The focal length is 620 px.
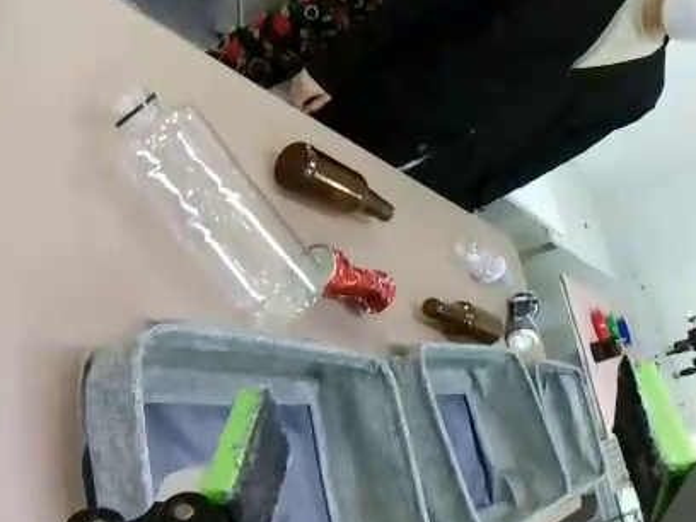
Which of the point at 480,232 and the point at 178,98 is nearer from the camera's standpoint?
the point at 178,98

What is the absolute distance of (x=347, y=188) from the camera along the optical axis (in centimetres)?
70.8

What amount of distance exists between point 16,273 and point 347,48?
2.649 feet

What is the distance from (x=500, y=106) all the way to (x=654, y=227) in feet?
9.070

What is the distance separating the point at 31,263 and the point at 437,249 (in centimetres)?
67.2

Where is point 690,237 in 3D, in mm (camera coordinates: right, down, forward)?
(1944, -114, 3156)

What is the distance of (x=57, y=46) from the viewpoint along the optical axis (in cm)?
46.0

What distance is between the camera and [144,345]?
364 millimetres

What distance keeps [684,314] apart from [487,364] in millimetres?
2751

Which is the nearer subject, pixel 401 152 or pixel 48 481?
pixel 48 481

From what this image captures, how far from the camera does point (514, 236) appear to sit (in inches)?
64.78

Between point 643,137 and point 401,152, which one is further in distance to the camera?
point 643,137

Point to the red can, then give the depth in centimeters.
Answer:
(359, 284), 64.9 centimeters

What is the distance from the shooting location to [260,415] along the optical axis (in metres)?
0.128

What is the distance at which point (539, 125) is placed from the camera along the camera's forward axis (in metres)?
1.027

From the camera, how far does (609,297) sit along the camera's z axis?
2476 millimetres

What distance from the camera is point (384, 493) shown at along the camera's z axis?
0.550 metres

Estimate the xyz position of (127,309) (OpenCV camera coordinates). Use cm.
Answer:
(-16.8, 3.8, 45.0)
